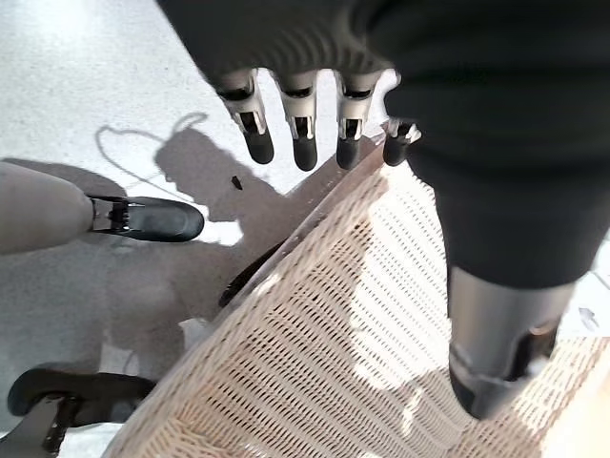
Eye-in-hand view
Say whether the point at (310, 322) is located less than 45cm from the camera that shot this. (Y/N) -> Y.
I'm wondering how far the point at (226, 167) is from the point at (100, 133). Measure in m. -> 0.184m.
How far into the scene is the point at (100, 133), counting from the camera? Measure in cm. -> 44.9cm.
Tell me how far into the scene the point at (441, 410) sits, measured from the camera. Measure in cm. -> 31.4cm.
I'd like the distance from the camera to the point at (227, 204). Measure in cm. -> 52.0cm.
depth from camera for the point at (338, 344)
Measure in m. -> 0.264m.
